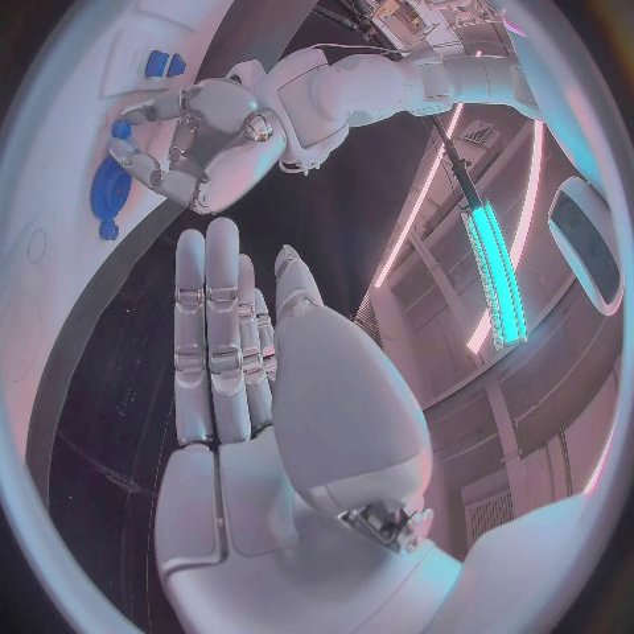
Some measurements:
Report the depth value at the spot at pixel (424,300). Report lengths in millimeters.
2533 millimeters.

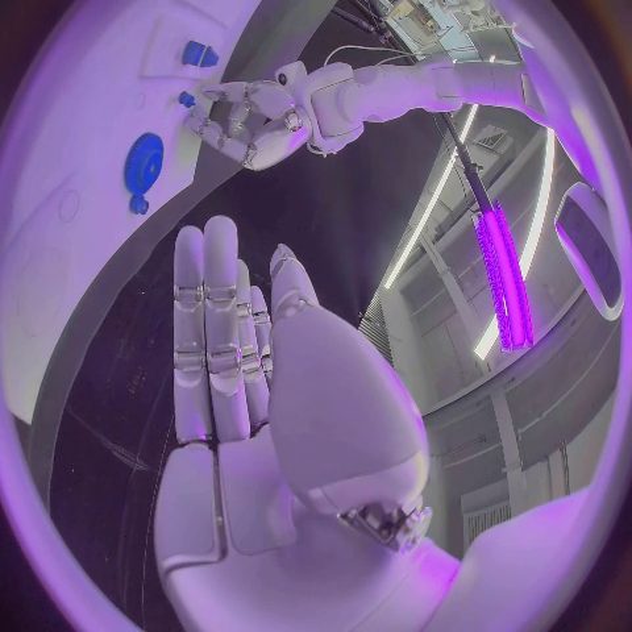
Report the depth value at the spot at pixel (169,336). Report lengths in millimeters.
588 millimeters.

